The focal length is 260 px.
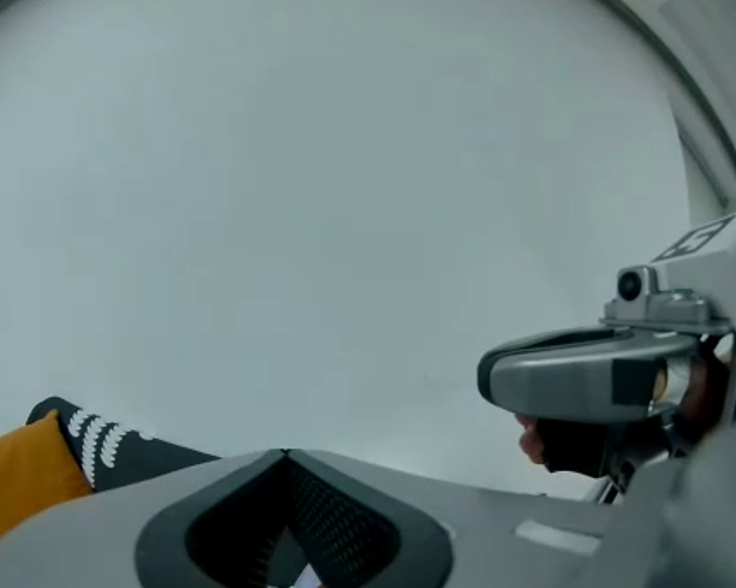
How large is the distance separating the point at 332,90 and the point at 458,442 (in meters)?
0.790

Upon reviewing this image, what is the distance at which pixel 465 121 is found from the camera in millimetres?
519

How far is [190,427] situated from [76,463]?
0.321 m

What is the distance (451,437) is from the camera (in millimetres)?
528

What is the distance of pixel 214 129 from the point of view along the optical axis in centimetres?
43.5

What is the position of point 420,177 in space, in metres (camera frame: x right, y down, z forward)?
(0.106, -0.222, 0.502)

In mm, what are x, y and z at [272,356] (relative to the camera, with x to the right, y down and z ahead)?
(-179, 119, 458)

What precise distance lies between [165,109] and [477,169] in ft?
2.215

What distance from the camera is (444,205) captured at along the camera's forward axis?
510mm

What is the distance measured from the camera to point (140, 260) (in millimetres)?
405

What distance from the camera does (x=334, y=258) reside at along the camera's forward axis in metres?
0.479

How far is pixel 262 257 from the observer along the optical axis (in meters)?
0.456

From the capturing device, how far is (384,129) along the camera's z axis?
49.2 centimetres

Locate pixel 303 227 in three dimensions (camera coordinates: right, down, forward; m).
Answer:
(-0.115, -0.125, 0.469)

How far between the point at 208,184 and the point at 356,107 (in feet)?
1.091

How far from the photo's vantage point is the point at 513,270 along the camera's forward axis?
538mm

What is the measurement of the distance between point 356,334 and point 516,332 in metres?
0.341

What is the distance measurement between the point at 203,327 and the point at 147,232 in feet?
0.788
